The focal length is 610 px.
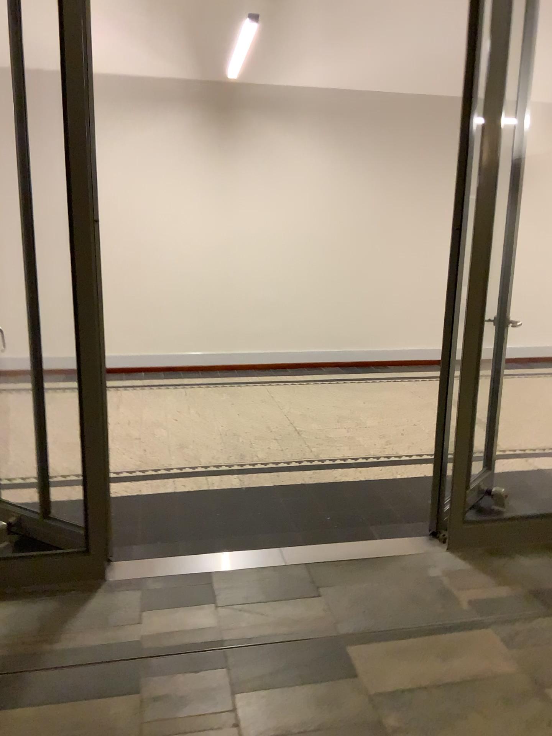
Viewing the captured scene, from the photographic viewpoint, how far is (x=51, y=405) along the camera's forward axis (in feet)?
11.5

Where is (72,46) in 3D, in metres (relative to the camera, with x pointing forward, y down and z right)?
(2.47, -1.27, -0.82)

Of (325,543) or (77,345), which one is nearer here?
(77,345)

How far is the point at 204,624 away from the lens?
2.40m

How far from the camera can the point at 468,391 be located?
2939mm

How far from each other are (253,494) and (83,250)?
71.1 inches

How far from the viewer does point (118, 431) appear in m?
4.49

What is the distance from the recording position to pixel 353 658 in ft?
7.38

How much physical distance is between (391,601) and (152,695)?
107cm

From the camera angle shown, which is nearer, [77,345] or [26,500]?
[77,345]

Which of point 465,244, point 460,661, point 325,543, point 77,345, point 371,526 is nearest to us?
point 460,661

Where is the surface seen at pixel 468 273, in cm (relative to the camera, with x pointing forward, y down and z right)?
(283, -40, 90)

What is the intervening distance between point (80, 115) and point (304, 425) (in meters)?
2.98

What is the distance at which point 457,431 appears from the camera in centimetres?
292

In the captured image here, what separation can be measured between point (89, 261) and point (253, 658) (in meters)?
1.65

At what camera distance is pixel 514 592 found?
269 centimetres

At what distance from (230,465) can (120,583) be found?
4.65 ft

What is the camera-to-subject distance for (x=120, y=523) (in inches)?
125

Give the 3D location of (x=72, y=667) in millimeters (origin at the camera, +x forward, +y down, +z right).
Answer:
(2154, 1082, -715)

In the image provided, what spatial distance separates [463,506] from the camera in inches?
118

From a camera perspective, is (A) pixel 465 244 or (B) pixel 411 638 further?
(A) pixel 465 244

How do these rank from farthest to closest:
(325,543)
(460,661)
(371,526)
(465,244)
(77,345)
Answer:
(371,526), (325,543), (465,244), (77,345), (460,661)

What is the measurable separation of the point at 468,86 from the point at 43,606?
2.85 metres
